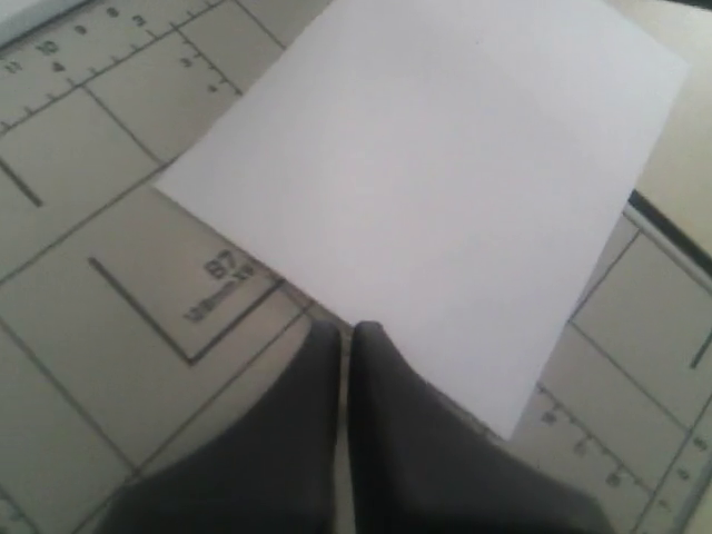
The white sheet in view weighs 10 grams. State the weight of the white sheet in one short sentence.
The white sheet weighs 10 grams.

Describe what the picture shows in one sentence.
A blank white sheet of paper lies on a pale surface marked with dark lines, numbers and ruler scales, with two dark gripper fingertips in the foreground.

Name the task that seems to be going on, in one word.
Grasping

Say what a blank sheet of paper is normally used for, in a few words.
Writing, drawing or printing on

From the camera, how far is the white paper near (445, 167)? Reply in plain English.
Maybe 0.153 m.

